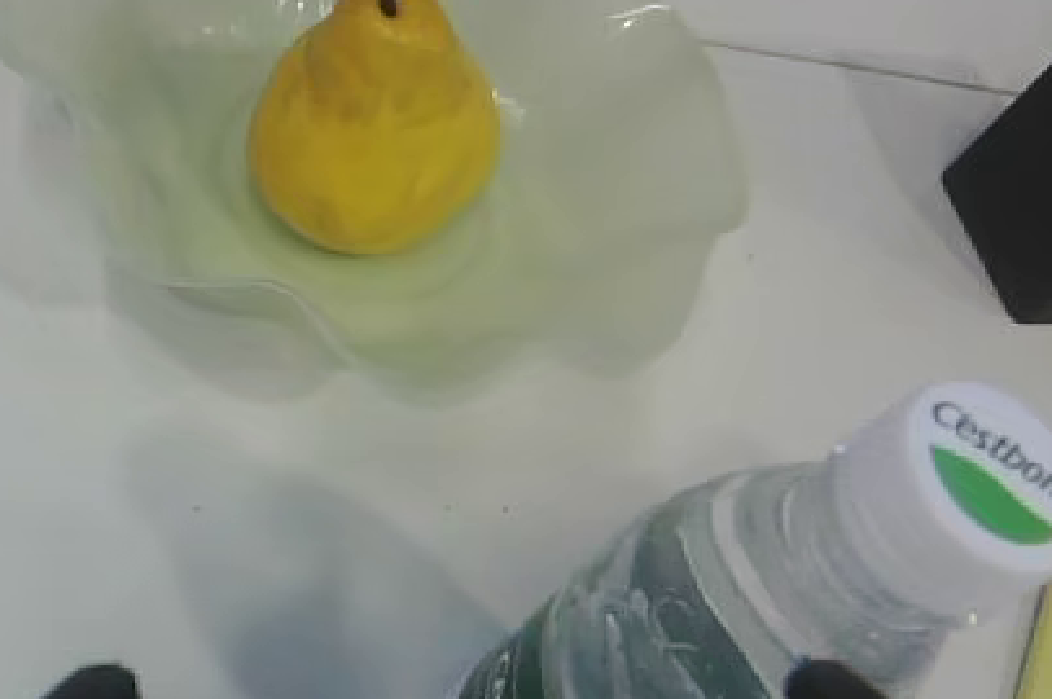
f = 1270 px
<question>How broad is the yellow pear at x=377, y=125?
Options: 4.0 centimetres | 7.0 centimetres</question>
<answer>7.0 centimetres</answer>
